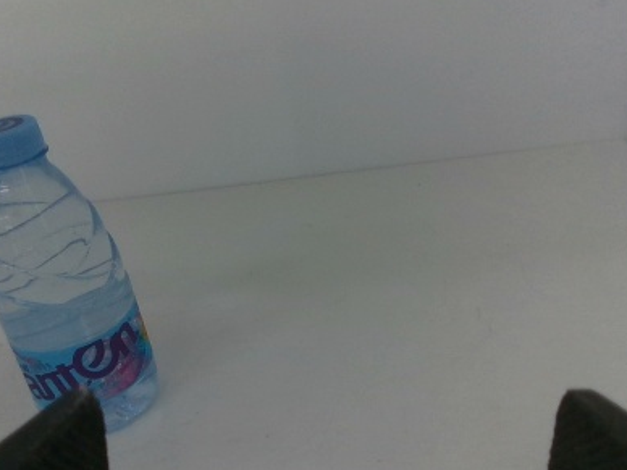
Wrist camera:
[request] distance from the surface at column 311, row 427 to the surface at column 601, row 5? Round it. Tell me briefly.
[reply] Close to 0.40 m.
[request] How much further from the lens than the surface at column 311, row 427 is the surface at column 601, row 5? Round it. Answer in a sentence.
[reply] It's 0.21 m deeper.
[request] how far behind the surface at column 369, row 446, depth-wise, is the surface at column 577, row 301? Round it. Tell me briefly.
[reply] 0.09 m behind.
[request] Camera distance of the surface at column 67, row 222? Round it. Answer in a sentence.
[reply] The surface at column 67, row 222 sits about 0.33 m away.
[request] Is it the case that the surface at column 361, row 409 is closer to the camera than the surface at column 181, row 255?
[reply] yes
